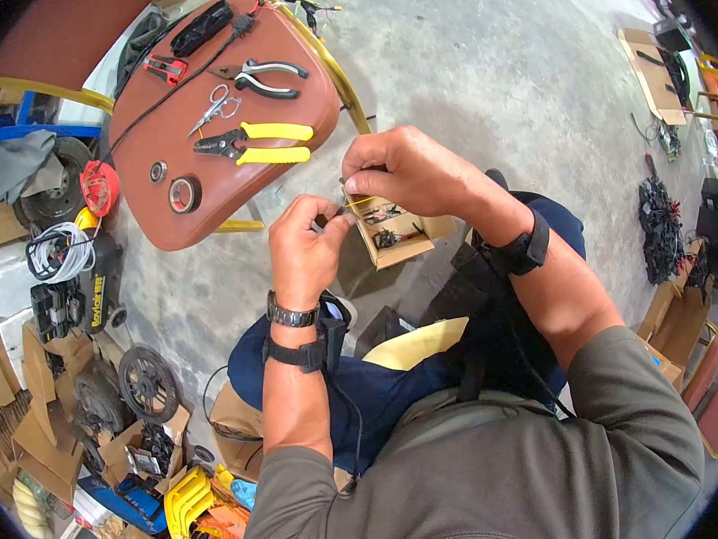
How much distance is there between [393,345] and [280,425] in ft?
1.064

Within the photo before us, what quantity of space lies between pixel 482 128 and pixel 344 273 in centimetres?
60.5

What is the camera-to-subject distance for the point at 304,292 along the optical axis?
0.284m

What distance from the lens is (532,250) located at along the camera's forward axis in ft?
0.704

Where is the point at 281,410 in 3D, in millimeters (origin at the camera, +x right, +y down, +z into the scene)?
(-95, 173, 299)

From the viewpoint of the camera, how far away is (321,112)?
0.293 meters

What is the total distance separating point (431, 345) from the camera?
536 millimetres

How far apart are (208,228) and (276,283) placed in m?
0.180

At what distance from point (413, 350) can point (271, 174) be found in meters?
0.425

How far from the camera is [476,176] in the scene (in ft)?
0.726

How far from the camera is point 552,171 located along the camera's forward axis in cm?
66.1

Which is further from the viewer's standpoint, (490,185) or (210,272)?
(210,272)

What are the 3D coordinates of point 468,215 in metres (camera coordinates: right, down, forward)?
(0.096, -0.047, 0.227)

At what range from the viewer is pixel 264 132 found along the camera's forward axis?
0.286 m

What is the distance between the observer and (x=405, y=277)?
791mm

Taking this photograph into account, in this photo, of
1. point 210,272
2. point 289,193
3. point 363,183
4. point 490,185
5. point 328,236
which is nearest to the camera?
point 490,185

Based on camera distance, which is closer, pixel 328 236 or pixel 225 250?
pixel 328 236

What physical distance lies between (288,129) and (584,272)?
359mm

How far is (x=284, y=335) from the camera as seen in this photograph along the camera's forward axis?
11.63 inches

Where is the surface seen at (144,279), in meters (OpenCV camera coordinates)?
(-0.913, 0.039, 0.915)

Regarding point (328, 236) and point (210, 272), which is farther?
point (210, 272)

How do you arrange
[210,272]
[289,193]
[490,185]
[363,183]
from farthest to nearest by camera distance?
[210,272] > [289,193] > [363,183] > [490,185]

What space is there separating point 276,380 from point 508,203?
0.315 metres
